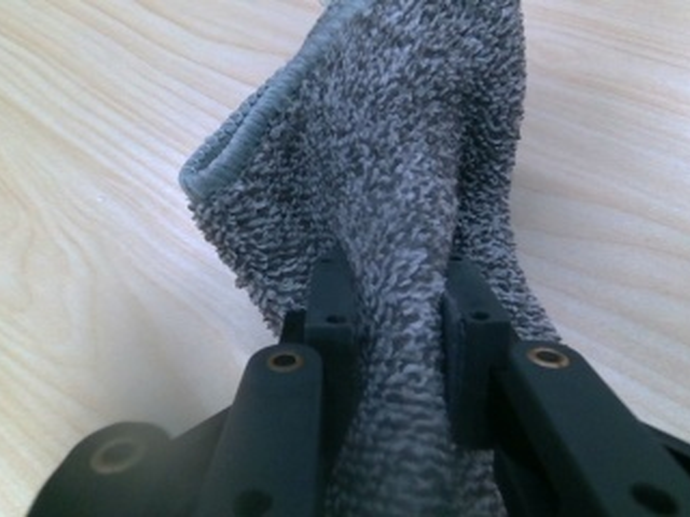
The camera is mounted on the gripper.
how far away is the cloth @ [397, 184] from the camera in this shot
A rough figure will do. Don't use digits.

Eighty-seven millimetres.

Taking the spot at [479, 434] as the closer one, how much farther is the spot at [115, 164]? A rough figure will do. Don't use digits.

One hundred thirteen millimetres.

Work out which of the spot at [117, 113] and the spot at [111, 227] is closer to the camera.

The spot at [111, 227].

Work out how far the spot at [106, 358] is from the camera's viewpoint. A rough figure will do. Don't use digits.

One hundred fifty-three millimetres.

